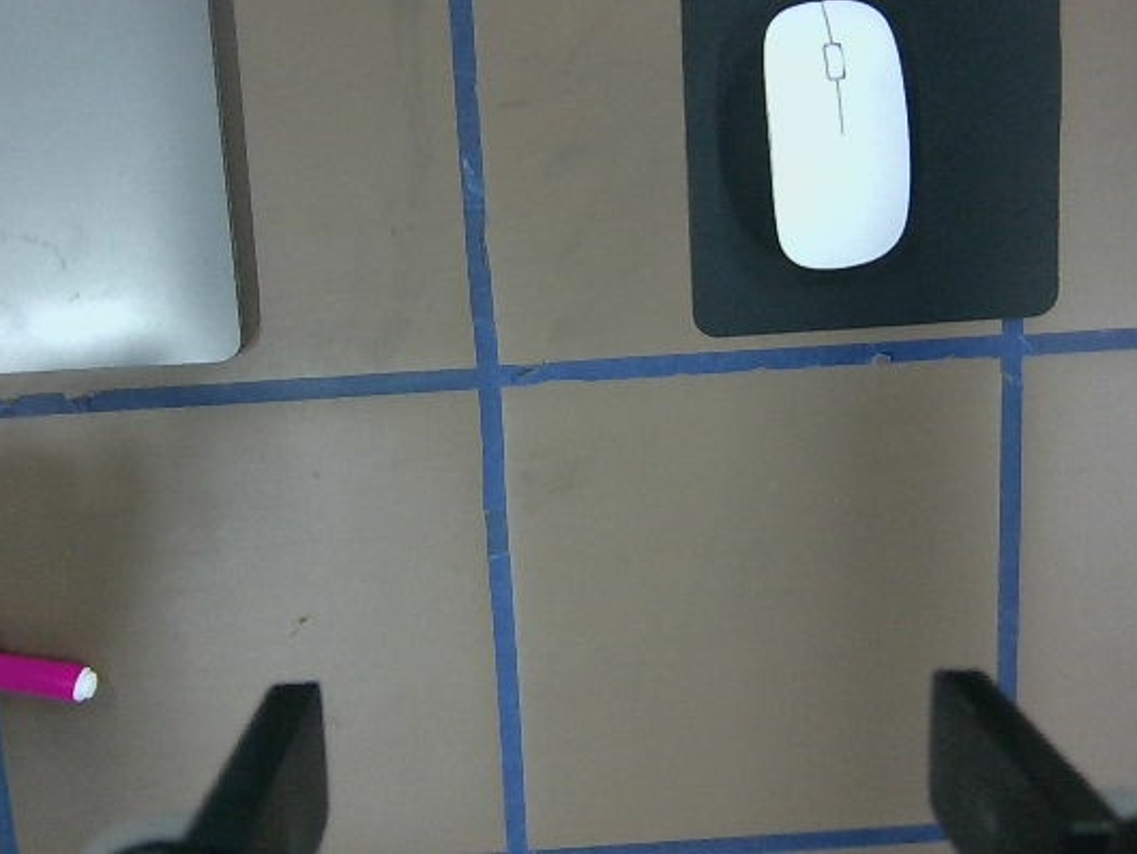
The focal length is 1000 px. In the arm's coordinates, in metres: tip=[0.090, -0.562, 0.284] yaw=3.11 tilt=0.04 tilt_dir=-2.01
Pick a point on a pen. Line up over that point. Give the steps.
Pen: pixel (58, 681)
Where the gripper would land: (566, 416)
Gap right in the image ≈ -0.235 m
Gap up in the image ≈ -0.116 m
Image right, in the arm's axes = (cos(yaw), sin(yaw)) = (cos(3.11), sin(3.11)) = (-1.000, 0.032)
Image up, in the arm's axes = (-sin(yaw), cos(yaw)) = (-0.032, -1.000)
Move = gap right × image right + gap up × image up = -0.235 × (-1.000, 0.032) + (-0.116) × (-0.032, -1.000) = (0.239, 0.108) m
Target = tip + move = (0.090, -0.562) + (0.239, 0.108) = (0.329, -0.454) m
Length of the move = √(0.239² + 0.108²) = 0.262 m
Lined up before the move (within 0.02 m)? 0.262 ≥ 0.02, so no
